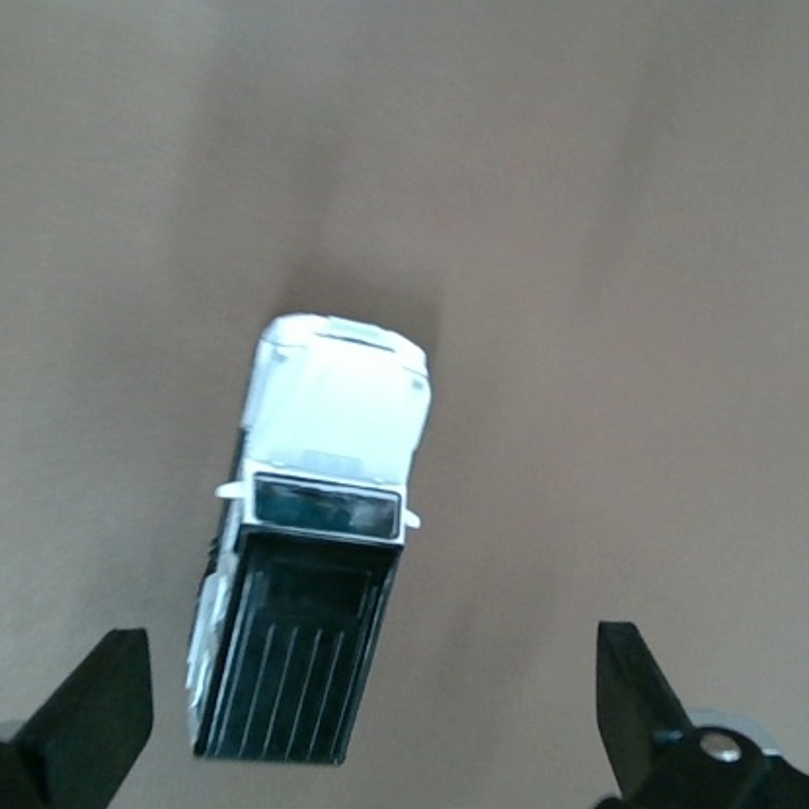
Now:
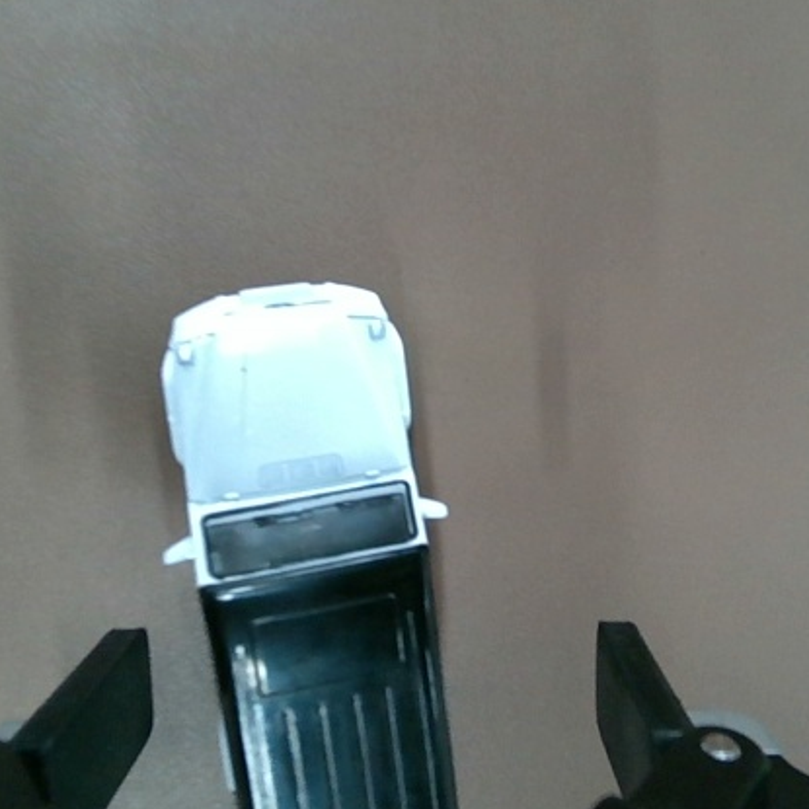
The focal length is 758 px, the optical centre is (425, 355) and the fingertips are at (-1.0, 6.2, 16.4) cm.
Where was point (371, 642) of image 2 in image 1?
[343, 598]
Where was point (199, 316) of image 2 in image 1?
[297, 326]
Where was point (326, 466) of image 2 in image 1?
[349, 465]
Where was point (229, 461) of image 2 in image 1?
[286, 439]
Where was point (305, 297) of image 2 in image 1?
[374, 339]
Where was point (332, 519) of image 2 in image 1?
[342, 504]
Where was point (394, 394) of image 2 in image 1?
[412, 430]
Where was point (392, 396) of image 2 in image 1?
[411, 432]
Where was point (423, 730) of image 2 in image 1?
[354, 665]
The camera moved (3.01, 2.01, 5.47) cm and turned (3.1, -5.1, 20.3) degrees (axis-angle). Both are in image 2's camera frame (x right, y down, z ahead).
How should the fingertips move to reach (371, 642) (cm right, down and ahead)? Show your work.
Match in image 1: (343, 598)
Lens distortion: small
Without the rotation = (343, 598) rotated by (-3.1, 5.1, -20.3) degrees = (507, 645)
Disparity in x = 507 - 371 = 136 px
Pixels from centre = 507 - 425 = 82 px
Depth = (focal length * move right - pixels from centre * move ahead) / disparity = (758 * 3.01 - 82 * 5.47) / 136 = (2281.58 - 448.54) / 136 = 1833.04 / 136 = 13.5 cm
Right of the camera = (x - centre x) * depth / focal length = (371 - 425) * 13.5 / 758 = -1.0 cm
Down from the camera = (y - centre y) * depth / focal length = (642 - 355) * 13.5 / 758 = 5.1 cm
From the fingertips = (right, down, depth) - fingertips = (-1.0, 5.1, 13.5) - (-1.0, 6.2, 16.4) = (0.0, -1.1, -2.9) cm
Between the fingers? maybe
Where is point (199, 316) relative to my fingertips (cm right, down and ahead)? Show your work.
Match in image 1: (297, 326)
Lens distortion: small
Without the rotation = (297, 326) rotated by (-3.1, 5.1, -20.3) degrees = (369, 400)
Disparity in x = 369 - 199 = 170 px
Pixels from centre = 369 - 425 = -56 px
Depth = (focal length * move right - pixels from centre * move ahead) / disparity = (758 * 3.01 - (-56) * 5.47) / 170 = (2281.58 - (-306.32)) / 170 = 2587.9 / 170 = 15.2 cm
Right of the camera = (x - centre x) * depth / focal length = (199 - 425) * 15.2 / 758 = -4.5 cm
Down from the camera = (y - centre y) * depth / focal length = (316 - 355) * 15.2 / 758 = -0.8 cm
From the fingertips = (right, down, depth) - fingertips = (-4.5, -0.8, 15.2) - (-1.0, 6.2, 16.4) = (-3.5, -7.0, -1.2) cm
Between the fingers? no
